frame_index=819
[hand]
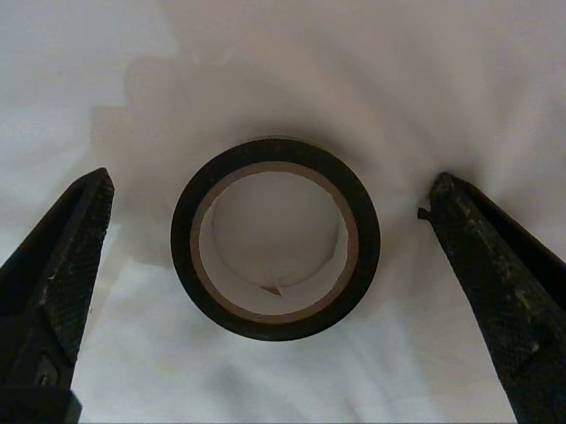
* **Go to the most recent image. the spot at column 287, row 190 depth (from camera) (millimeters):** 116
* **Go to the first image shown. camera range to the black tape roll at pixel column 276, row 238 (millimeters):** 121
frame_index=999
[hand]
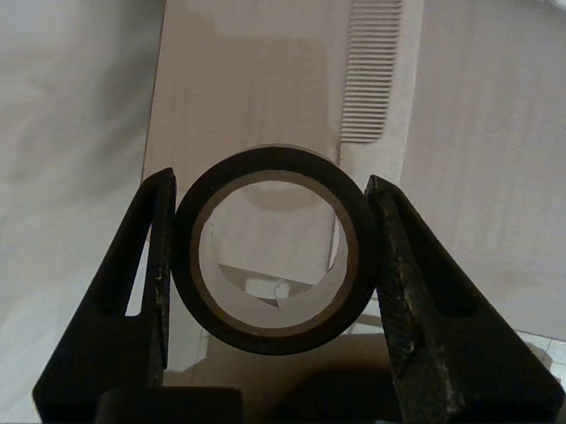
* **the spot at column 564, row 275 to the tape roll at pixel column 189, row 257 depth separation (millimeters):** 84
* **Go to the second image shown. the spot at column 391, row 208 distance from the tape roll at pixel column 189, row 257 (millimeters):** 56
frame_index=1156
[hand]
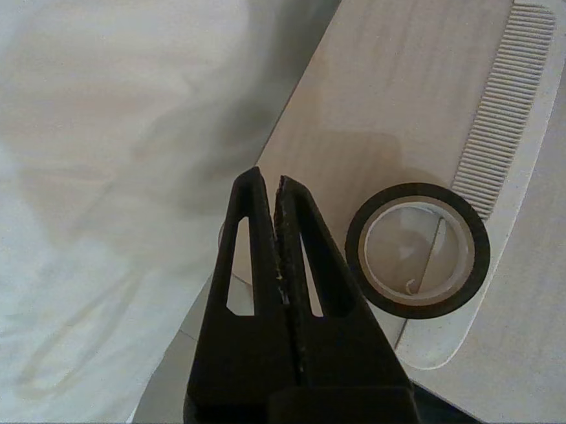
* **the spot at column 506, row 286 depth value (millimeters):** 185
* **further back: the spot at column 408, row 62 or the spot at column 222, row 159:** spot at column 222, row 159
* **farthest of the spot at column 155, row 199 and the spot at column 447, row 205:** spot at column 155, row 199
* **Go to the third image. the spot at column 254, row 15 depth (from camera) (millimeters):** 195
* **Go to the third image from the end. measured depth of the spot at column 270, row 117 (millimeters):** 114
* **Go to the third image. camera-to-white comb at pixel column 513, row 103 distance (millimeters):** 188
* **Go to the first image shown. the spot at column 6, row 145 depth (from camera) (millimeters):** 127
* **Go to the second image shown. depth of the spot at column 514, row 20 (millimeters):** 170
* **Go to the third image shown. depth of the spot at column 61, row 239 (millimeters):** 169
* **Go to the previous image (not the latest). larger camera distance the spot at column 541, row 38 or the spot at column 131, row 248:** spot at column 541, row 38
